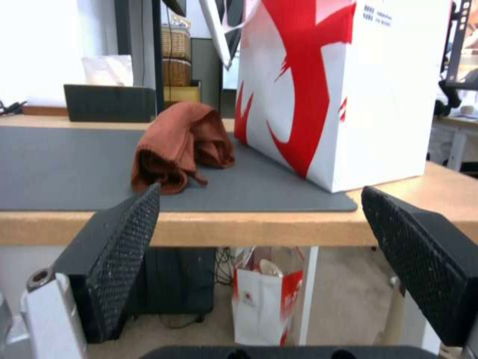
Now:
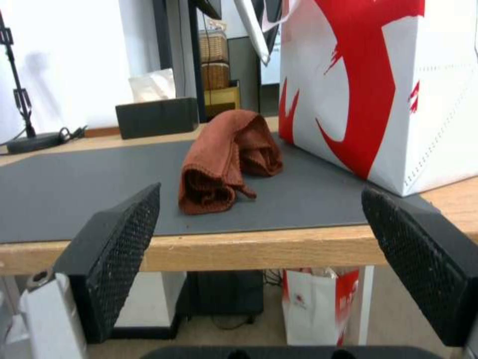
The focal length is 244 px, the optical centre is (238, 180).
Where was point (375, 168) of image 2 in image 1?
[312, 168]
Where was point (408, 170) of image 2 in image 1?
[336, 171]
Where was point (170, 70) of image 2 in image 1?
[128, 57]
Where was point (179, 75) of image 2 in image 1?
[138, 63]
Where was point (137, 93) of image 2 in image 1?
[90, 75]
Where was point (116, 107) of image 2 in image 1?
[65, 86]
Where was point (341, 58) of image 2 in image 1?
[289, 68]
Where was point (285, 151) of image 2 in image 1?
[238, 148]
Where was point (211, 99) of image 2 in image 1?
[171, 96]
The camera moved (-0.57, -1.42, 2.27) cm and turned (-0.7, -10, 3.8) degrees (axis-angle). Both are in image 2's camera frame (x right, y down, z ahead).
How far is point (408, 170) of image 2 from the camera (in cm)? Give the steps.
Same point in image 1: (336, 171)
Lens distortion: small
Without the rotation = (336, 171) rotated by (0.7, 10, -3.8) degrees = (389, 158)
Parallax in x = 389 - 408 = -19 px
Pixels from centre = 389 - 238 = 151 px
Depth = (focal length * move right - pixels from centre * move ahead) / parallax = (244 * (-0.57) - 151 * 2.27) / (-19) = (-139.08 - 342.77) / (-19) = -481.85 / (-19) = 25.4 cm
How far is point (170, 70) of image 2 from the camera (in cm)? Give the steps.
Same point in image 1: (128, 57)
Lens distortion: small, but non-square pixels can throw off triangulation
Depth ≈ 72.6 cm
